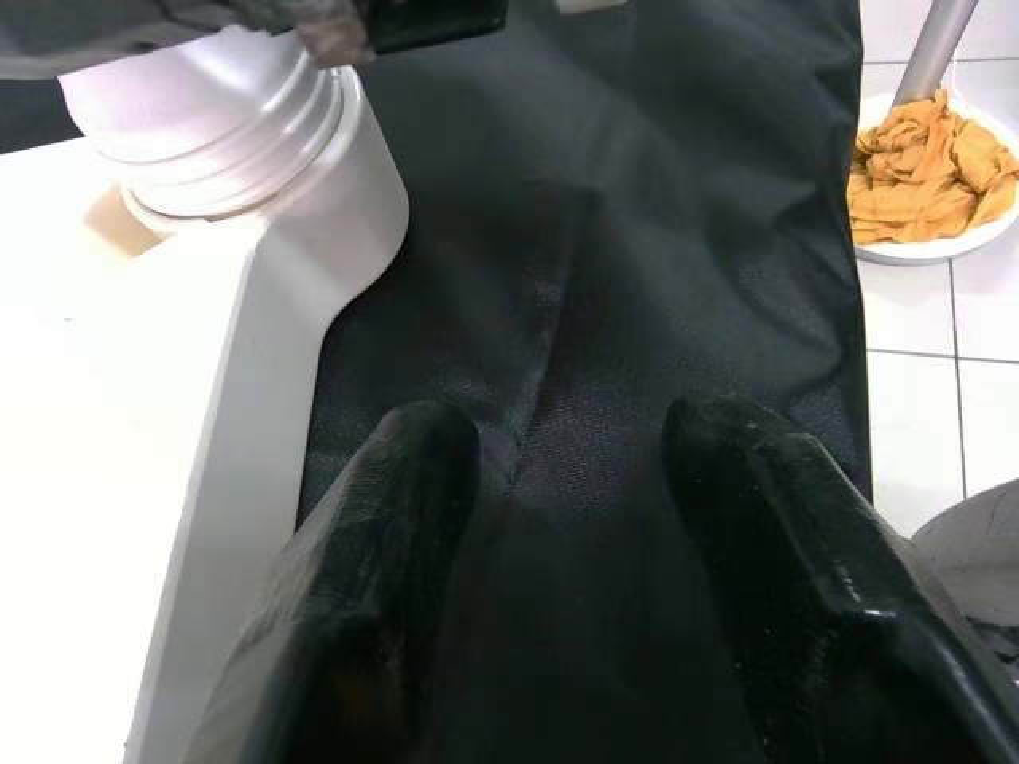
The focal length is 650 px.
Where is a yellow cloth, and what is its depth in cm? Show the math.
Location: (932, 175)
Edge pixels: (919, 103), (942, 236)
Size in the image = √((942 - 919)² + (236 - 103)²) = 135 px
True size ≈ 18.3 cm
Distance = focal length × true size / size in the image = 650 × 18.3 / 135 = 88.1 cm
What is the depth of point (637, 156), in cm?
15.2
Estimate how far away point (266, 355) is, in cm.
11.3
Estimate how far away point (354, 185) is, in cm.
12.4
